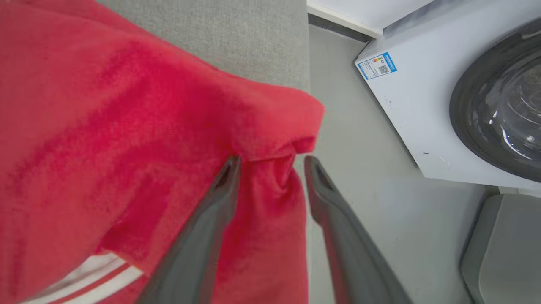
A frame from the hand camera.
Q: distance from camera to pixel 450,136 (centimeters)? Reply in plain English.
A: Relative to the camera, pixel 450,136 sits at a depth of 69.6 centimeters.
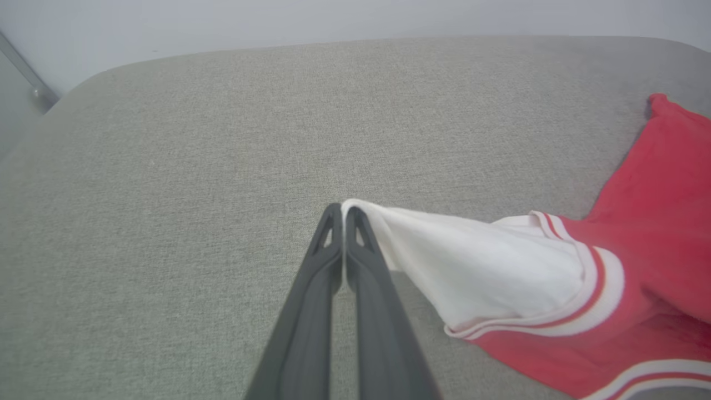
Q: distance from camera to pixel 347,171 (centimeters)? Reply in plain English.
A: Relative to the camera, pixel 347,171 sits at a depth of 23.4 centimeters.
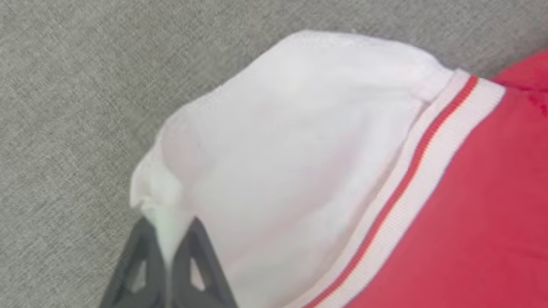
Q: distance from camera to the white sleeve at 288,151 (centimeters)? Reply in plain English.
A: Relative to the camera, the white sleeve at 288,151 sits at a depth of 18.4 centimeters.
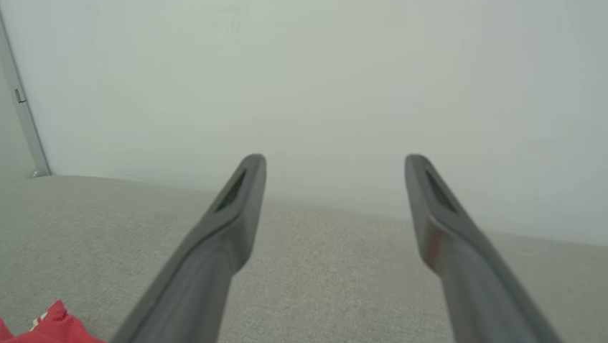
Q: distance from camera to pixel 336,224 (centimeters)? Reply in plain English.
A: Relative to the camera, pixel 336,224 sits at a depth of 47.9 centimeters.
